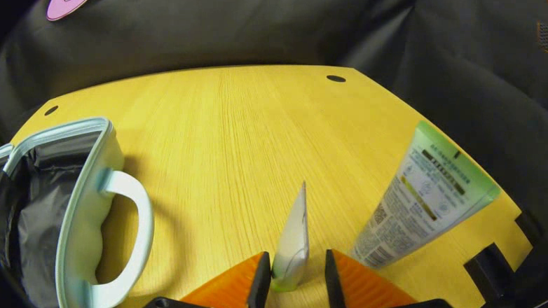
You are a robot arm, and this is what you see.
Compute the depth of point (226, 240) in camera coordinates. Measure in cm. No need to be exact.

19 centimetres.

Compute the depth of point (221, 171) in camera coordinates. Measure in cm. No need to be exact.

26 centimetres.

Compute the depth of point (265, 256) in camera coordinates. Measure in cm. No need to be exact.

13 centimetres.

Compute the depth of the larger green-topped tube near (425, 197) in camera coordinates. Measure in cm. No need to be exact.

10 centimetres.

